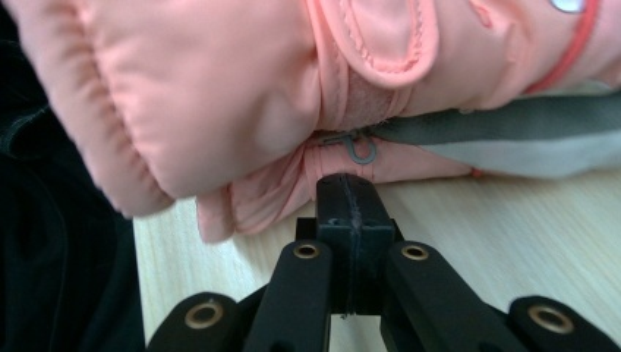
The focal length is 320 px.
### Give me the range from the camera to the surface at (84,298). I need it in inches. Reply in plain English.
The estimated depth of the surface at (84,298) from the camera is 8.4 in.

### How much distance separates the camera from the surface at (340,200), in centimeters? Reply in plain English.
From the viewpoint of this photo, the surface at (340,200) is 8.7 cm away.

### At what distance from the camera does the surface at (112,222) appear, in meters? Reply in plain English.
Along the camera's viewing axis, the surface at (112,222) is 0.236 m out.

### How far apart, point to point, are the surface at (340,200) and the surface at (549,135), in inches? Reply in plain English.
The direct distance between the surface at (340,200) and the surface at (549,135) works out to 2.7 in.

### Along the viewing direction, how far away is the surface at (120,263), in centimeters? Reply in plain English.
The depth of the surface at (120,263) is 22.7 cm.

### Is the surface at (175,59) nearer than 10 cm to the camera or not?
yes

